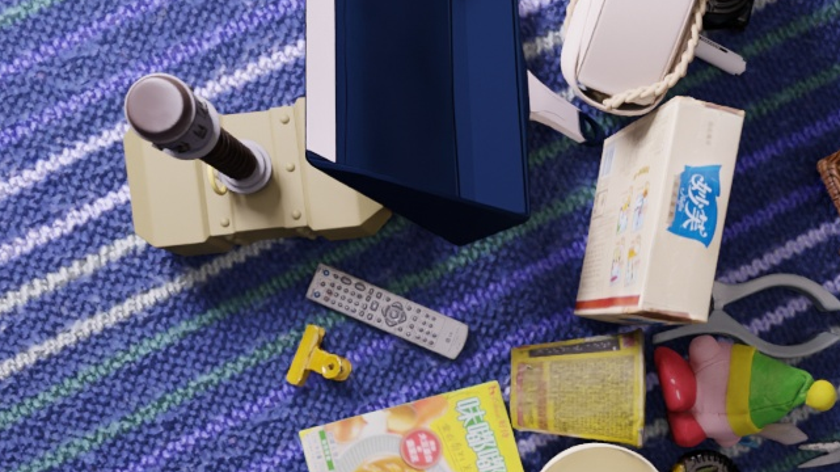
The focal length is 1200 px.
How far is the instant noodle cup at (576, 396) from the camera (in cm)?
98.2
